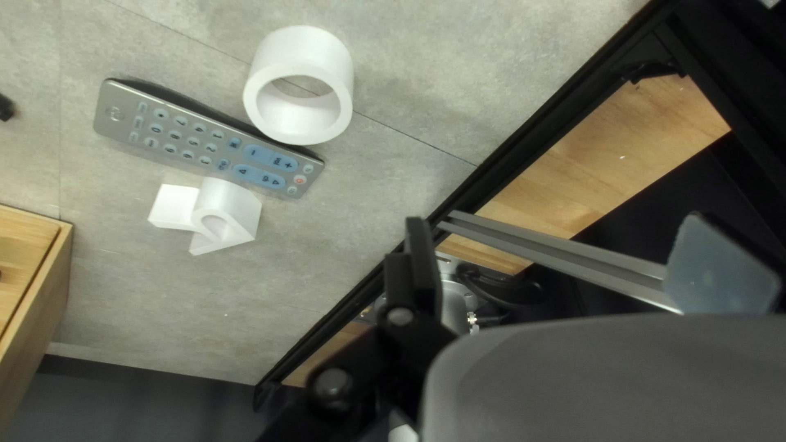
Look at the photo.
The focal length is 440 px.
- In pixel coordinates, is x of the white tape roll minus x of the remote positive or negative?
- positive
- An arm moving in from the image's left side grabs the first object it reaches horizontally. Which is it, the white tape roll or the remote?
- the remote
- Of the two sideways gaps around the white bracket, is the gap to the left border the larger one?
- no
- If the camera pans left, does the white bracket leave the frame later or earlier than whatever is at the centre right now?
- later
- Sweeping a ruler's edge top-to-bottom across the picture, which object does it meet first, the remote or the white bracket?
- the remote
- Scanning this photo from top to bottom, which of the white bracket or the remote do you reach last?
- the white bracket
